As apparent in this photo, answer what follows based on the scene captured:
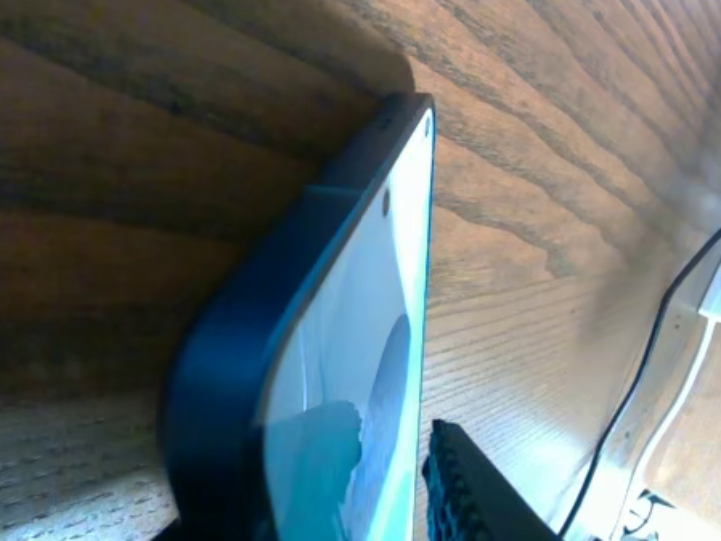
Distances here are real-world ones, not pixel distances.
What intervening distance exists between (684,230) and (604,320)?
0.358 ft

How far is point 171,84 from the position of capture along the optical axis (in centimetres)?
6.4

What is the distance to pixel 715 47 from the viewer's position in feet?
0.713

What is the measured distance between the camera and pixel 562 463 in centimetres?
31.7

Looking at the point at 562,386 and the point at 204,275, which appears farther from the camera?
the point at 562,386

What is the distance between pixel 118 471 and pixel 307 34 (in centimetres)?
7.2

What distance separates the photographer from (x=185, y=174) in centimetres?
7.0

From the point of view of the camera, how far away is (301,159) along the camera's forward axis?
8.3 centimetres

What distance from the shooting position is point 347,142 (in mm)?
88

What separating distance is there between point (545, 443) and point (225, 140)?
24.9 centimetres

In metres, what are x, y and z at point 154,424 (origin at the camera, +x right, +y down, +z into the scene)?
(-0.032, 0.024, 0.082)

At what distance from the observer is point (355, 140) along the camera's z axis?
0.285 feet

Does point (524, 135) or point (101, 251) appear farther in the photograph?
point (524, 135)

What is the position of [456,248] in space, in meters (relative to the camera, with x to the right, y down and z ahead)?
(0.023, -0.005, 0.127)

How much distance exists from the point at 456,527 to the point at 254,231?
0.170ft

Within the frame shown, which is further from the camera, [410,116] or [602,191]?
[602,191]

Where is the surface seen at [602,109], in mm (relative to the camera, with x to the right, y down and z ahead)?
(75, -50, 159)

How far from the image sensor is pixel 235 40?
67mm

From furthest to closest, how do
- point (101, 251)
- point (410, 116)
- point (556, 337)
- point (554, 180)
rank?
point (556, 337) > point (554, 180) > point (410, 116) > point (101, 251)

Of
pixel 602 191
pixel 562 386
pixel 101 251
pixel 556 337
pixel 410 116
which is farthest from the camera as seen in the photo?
pixel 562 386

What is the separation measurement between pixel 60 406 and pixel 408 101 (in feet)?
0.234

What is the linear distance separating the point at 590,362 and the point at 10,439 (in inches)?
10.26

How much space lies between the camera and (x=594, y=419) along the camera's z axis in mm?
336
